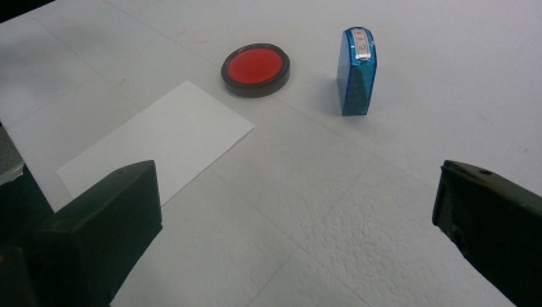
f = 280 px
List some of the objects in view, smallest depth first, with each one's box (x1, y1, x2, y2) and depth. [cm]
1. blue plastic stamp: [337, 27, 377, 116], 20.4 cm
2. white paper sheet: [56, 82, 253, 205], 25.5 cm
3. red round ink pad: [221, 43, 290, 97], 27.3 cm

